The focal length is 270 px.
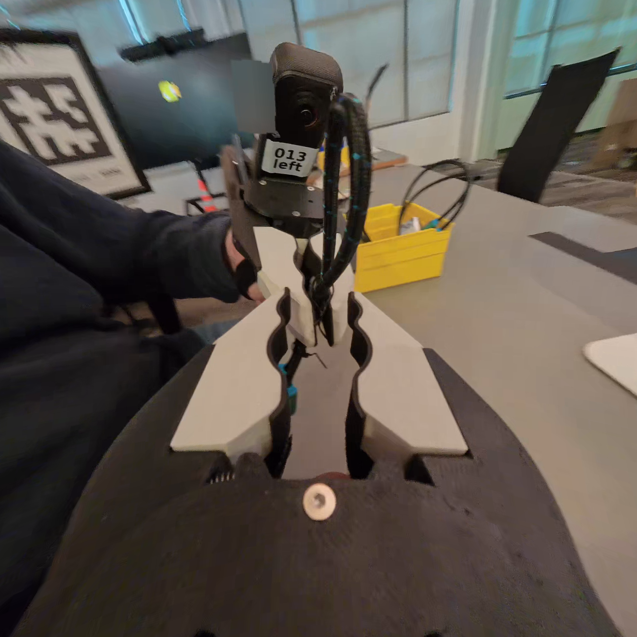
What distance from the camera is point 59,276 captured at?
0.261 metres

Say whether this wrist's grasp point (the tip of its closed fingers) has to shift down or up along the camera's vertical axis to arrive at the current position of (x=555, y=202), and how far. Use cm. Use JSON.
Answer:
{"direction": "up", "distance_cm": 105.7}

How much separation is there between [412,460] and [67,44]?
938 mm

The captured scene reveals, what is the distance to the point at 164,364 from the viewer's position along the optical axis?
35.4 centimetres

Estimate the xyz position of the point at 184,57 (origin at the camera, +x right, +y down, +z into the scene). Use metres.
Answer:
(-1.383, -2.693, 2.761)

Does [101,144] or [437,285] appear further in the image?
[101,144]

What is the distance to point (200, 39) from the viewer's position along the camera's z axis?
266.8 cm

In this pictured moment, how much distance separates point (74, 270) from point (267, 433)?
1.170 ft

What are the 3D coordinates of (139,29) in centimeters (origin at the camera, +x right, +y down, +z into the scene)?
(-234.4, -377.9, 349.3)

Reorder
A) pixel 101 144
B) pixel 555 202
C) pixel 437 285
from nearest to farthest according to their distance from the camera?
pixel 437 285 → pixel 101 144 → pixel 555 202

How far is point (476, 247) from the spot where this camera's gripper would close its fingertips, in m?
0.581

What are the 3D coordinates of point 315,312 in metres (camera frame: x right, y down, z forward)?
(-0.002, -0.003, 0.161)

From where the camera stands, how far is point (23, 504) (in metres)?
0.180

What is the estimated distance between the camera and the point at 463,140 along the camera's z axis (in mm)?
4509

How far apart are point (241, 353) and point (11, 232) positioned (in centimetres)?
30.7

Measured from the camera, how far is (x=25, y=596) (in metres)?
0.183

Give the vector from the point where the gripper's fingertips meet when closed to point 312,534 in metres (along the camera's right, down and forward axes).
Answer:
(-0.001, 0.052, -0.107)

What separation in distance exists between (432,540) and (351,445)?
25.1 centimetres

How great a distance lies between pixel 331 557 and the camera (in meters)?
0.043

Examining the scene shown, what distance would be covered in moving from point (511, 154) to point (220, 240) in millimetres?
1488

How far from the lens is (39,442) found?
191mm

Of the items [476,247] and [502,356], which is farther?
[476,247]

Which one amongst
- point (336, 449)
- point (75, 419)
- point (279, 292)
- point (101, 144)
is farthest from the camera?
point (101, 144)

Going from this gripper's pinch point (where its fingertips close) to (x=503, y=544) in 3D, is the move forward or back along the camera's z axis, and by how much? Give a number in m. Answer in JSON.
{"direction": "back", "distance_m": 0.108}

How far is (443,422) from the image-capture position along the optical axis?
2.70 inches

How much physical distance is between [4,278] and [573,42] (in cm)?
656.3

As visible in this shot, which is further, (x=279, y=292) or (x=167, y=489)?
(x=279, y=292)
